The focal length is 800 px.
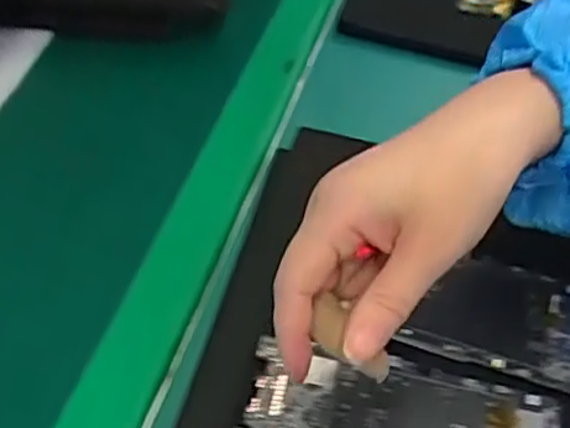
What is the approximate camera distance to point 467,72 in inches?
24.78

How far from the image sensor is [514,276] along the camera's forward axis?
452 millimetres

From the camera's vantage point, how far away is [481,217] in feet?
1.021

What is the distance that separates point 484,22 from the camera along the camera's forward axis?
63.3 cm

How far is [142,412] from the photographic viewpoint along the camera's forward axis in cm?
42.9

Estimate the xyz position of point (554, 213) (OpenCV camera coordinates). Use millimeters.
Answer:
(119, 1, 358)

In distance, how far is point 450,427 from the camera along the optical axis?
1.281 ft

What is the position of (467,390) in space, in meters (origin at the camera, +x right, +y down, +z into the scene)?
(0.095, 0.091, 0.405)

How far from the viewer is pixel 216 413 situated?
0.492 metres

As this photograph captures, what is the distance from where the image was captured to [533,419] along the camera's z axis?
1.295 ft

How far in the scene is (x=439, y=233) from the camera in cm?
30.8

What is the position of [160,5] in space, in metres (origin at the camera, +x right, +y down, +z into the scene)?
(-0.090, -0.147, 0.591)
